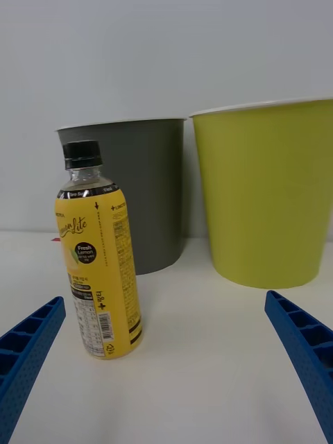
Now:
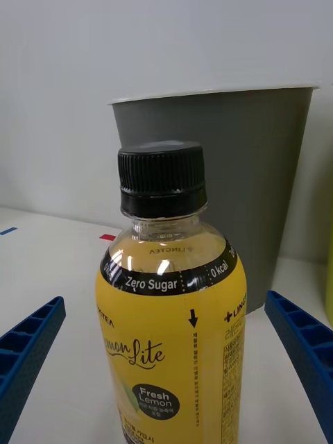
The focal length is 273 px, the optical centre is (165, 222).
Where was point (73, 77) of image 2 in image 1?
[22, 112]
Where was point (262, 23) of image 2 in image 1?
[155, 79]
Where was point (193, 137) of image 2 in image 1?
[108, 147]
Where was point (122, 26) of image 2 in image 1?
[61, 77]
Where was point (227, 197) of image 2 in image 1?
[134, 184]
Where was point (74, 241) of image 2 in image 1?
[28, 244]
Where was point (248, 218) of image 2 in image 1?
[149, 198]
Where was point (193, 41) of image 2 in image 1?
[112, 89]
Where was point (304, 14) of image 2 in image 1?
[179, 76]
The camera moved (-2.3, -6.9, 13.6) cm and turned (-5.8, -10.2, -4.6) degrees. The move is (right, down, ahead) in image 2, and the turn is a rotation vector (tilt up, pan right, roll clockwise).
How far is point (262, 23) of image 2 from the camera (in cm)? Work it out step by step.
In image 1: (155, 79)
Lens distortion: too large to triangulate
Estimated depth ≈ 30.7 cm
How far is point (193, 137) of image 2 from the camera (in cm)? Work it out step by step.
In image 1: (108, 147)
Lens distortion: small
Corrected for the turn = (108, 147) rotated by (5.8, 10.2, 4.6) degrees = (164, 116)
Parallax in x = 164 − 193 = -29 px
Pixels from centre = 164 − 165 = -1 px
Depth = (focal length × move right − pixels from centre × move ahead) / parallax = (273 × (-2.3) − (-1) × 13.6) / (-29) = (-627.9 − (-13.6)) / (-29) = -614.3 / (-29) = 21.2 cm
